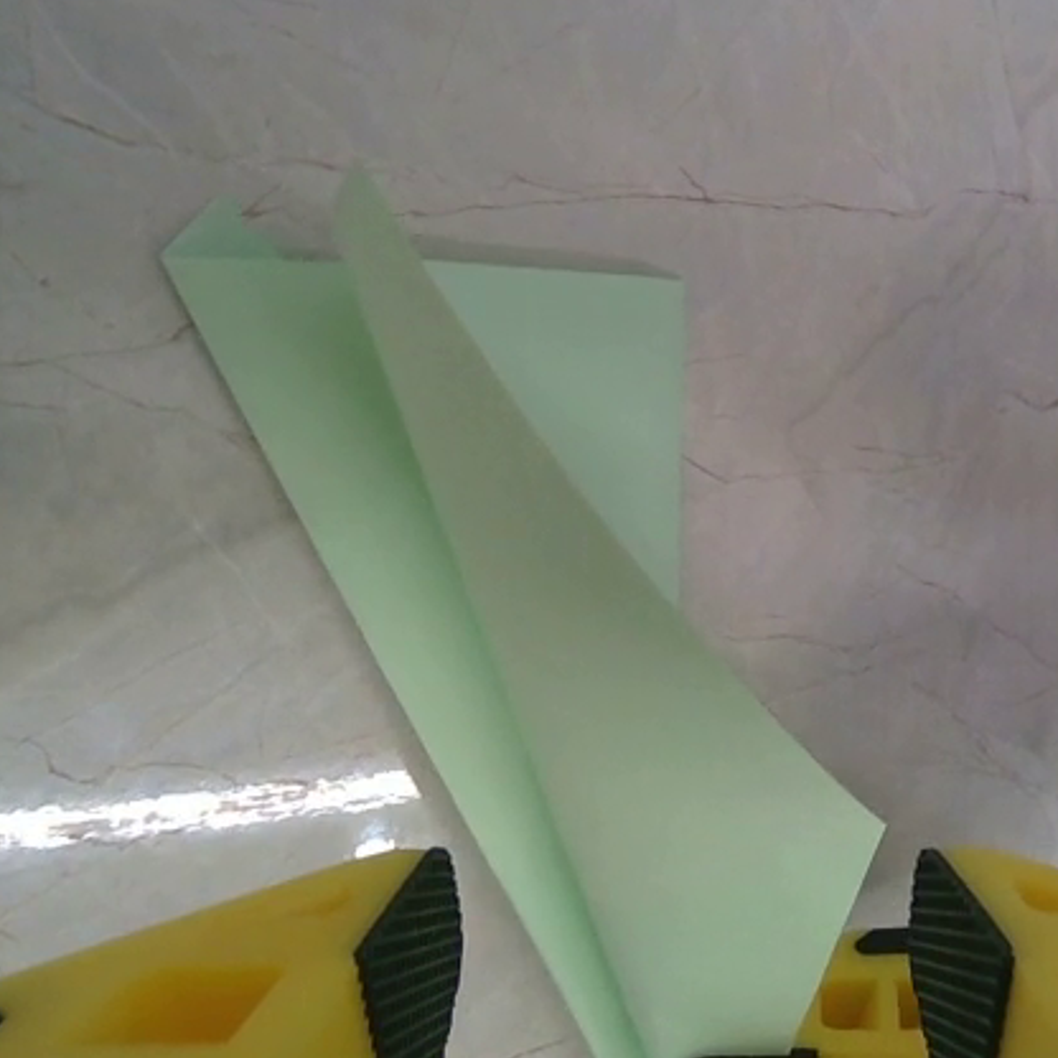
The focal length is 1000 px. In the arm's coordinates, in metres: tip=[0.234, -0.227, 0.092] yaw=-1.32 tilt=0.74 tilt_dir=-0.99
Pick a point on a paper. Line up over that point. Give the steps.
Paper: at (680, 860)
Going straight down, the gripper lands at: (345, 671)
Error right in the picture ≈ 0.032 m
Error up in the picture ≈ -0.028 m
Picture right, in the arm's axes = (cos(yaw), sin(yaw)) = (cos(-1.32), sin(-1.32)) = (0.248, -0.969)
Picture up, in the arm's axes = (-sin(yaw), cos(yaw)) = (0.969, 0.248)
Move = error right × picture right + error up × picture up = 0.032 × (0.248, -0.969) + (-0.028) × (0.969, 0.248) = (-0.019, -0.038) m
Target = tip + move = (0.234, -0.227) + (-0.019, -0.038) = (0.215, -0.265) m
Length of the move = √((-0.019)² + (-0.038)²) = 0.042 m
Lined up before moving (within 0.02 m)? 0.042 ≥ 0.02, so no
